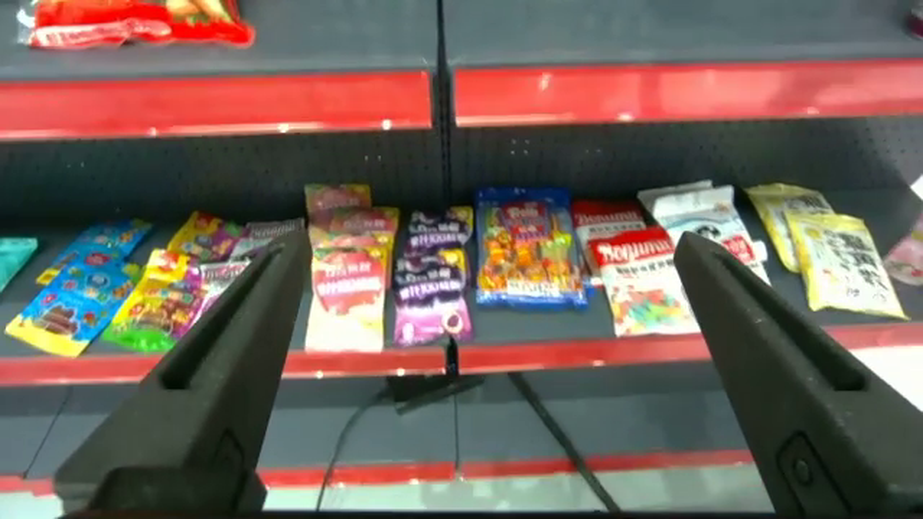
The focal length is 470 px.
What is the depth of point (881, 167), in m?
0.83
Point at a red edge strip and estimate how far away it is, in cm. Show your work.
Pixel: (793, 88)
Edges: (688, 66), (689, 121)
Size in the image = √((689 − 688)² + (121 − 66)²) = 55 px
Real size ≈ 4.1 cm
Depth = focal length × real size ÷ size in the image = 470 × 4.1 ÷ 55 = 35.0 cm
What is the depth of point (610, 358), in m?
0.69
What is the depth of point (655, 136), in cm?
76.5
